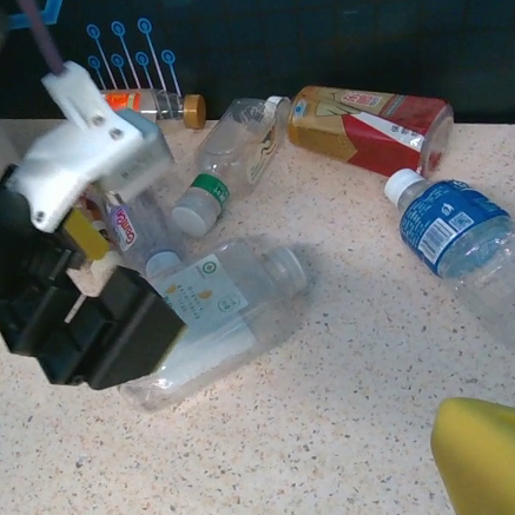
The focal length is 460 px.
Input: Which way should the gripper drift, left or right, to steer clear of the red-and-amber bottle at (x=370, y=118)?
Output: Left.
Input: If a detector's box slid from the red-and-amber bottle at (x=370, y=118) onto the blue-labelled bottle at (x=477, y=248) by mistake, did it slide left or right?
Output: Right.
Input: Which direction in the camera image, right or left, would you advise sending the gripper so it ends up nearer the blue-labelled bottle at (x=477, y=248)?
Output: Right.
